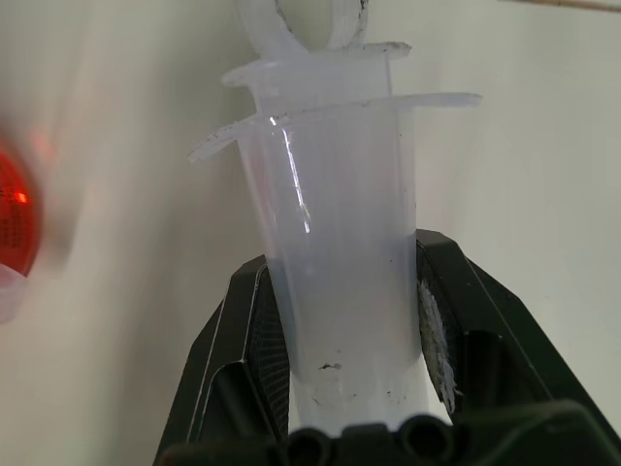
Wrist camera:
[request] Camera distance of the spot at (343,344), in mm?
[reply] 80 mm
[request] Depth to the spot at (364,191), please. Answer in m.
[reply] 0.071 m
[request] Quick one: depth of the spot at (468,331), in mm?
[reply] 60 mm
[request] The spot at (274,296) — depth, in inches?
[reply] 3.2 in
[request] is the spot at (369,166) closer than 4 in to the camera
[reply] Yes
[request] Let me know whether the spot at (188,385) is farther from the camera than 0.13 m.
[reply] No
